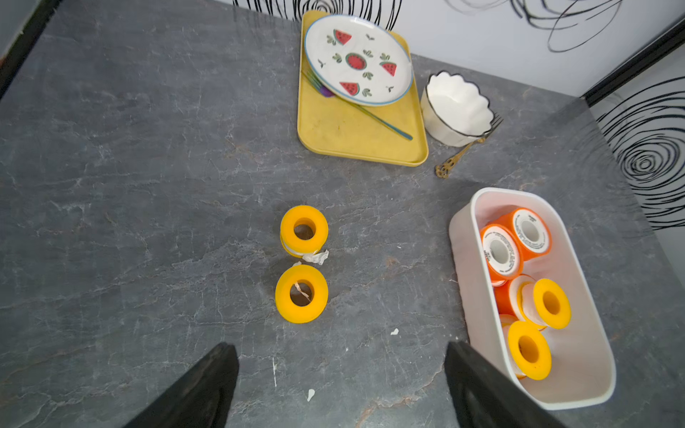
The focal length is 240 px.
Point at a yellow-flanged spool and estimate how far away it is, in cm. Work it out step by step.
Position in the image: (300, 274)
Edges: (275, 294), (328, 294)
Apparent size = 328 - 275 = 53 px
True size ≈ 5.7 cm
Distance from the camera = focal length · true size / apparent size = 240 · 5.7 / 53 = 25.8 cm
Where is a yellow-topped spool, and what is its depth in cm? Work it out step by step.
Position in the image: (303, 214)
Edges: (304, 205), (304, 255)
Apparent size = 255 - 205 = 50 px
True size ≈ 5.8 cm
Distance from the camera = focal length · true size / apparent size = 240 · 5.8 / 50 = 27.8 cm
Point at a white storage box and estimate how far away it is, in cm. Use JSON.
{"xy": [579, 384], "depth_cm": 29.3}
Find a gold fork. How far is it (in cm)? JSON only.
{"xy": [443, 168], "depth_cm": 41.8}
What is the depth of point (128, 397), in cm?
21.7
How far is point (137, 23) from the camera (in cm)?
36.4
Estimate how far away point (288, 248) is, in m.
0.28
